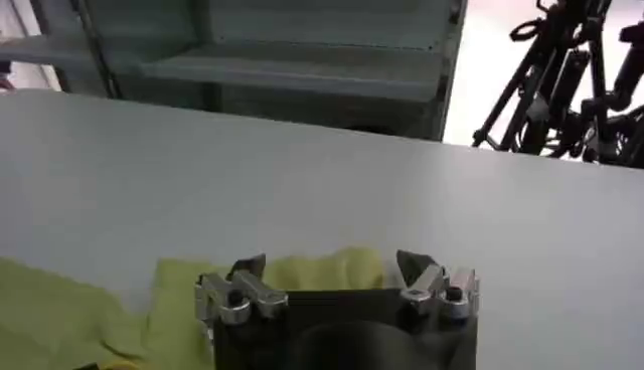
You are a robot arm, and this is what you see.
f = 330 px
[request] Estimate the camera's range to the spot at <490, 56>.
[reply] 40.3 inches.
[request] Find the distance between the spot at <491, 137> and the camera.
[reply] 43.1 inches.
[request] Which lies at a shorter distance from the camera: the spot at <469, 57> or the spot at <122, 156>?
[reply] The spot at <122, 156>.
[request] Is the spot at <224, 21> less than 40 inches out from the lens?
[reply] No.
[request] What distance separates the spot at <482, 65> from the camera?
[reply] 41.0 inches.
[request] So how far is the spot at <490, 56> from the spot at <482, 65>?
[reply] 1.3 inches.
[request] I'd like the distance from the camera to the spot at <417, 17>.
[reply] 39.8 inches.
[request] distance from the spot at <491, 137> to the spot at <469, 57>?
[reply] 10.4 inches.
